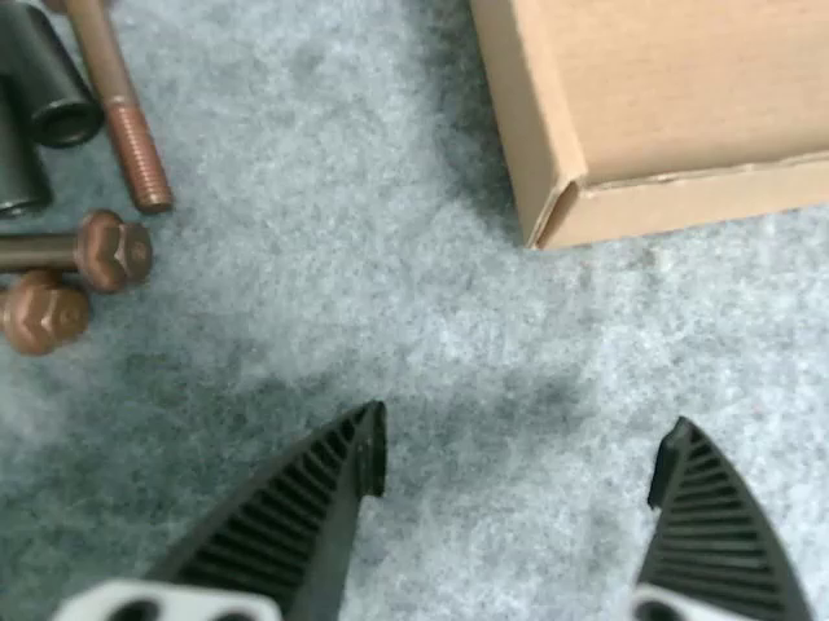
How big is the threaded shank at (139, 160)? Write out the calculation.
Real size ≈ 2.9 cm
Endpoints: (119, 105), (158, 211)
Apparent size = √((158 - 119)² + (211 - 105)²) = 113 px
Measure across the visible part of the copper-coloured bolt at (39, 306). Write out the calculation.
Real size ≈ 1.7 cm
Endpoints: (20, 279), (64, 343)
Apparent size = √((64 - 20)² + (343 - 279)²) = 78 px
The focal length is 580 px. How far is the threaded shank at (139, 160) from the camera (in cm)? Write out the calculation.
Distance = focal length · real size / apparent size = 580 · 2.9 / 113 = 14.9 cm
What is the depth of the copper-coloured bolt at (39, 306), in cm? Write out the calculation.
Distance = focal length · real size / apparent size = 580 · 1.7 / 78 = 12.6 cm
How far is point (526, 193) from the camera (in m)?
0.138
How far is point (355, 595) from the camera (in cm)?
14.0
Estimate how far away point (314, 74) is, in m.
0.165
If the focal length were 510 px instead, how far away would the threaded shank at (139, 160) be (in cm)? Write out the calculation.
Distance = focal length · real size / apparent size = 510 · 2.9 / 113 = 13.1 cm
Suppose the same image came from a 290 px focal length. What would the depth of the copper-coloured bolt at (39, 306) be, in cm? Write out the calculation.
Distance = focal length · real size / apparent size = 290 · 1.7 / 78 = 6.3 cm
